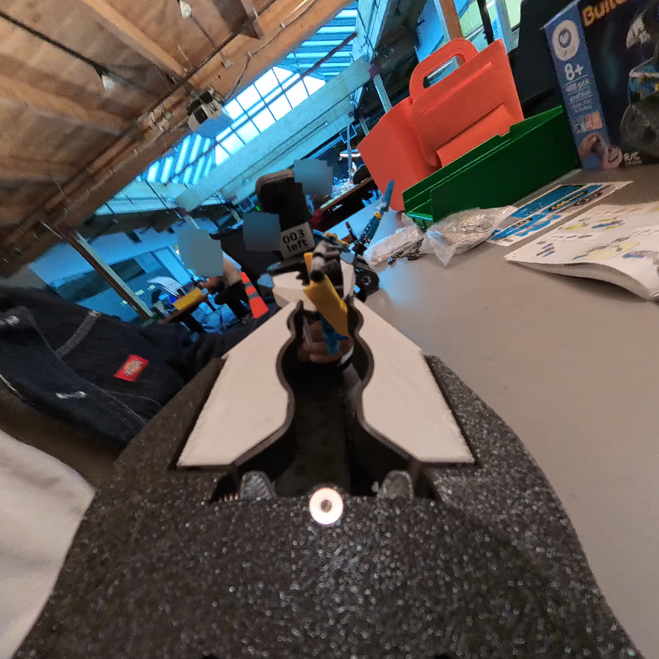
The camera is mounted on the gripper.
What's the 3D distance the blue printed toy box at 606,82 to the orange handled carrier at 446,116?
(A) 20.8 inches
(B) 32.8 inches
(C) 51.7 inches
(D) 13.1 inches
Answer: (D) 13.1 inches
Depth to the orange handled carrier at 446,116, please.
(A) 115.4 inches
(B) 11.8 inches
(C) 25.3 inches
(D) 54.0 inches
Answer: (C) 25.3 inches
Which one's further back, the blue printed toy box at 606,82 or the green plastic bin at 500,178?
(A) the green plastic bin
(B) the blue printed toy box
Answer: (A) the green plastic bin
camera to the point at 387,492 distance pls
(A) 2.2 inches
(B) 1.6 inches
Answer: (A) 2.2 inches
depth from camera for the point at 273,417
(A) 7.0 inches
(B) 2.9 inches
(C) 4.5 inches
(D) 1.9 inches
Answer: (B) 2.9 inches
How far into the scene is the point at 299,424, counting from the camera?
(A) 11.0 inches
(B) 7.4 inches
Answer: (A) 11.0 inches
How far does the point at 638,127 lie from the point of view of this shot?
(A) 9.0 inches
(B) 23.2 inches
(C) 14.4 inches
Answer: (C) 14.4 inches
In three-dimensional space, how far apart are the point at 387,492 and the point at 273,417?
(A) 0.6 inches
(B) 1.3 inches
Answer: (B) 1.3 inches
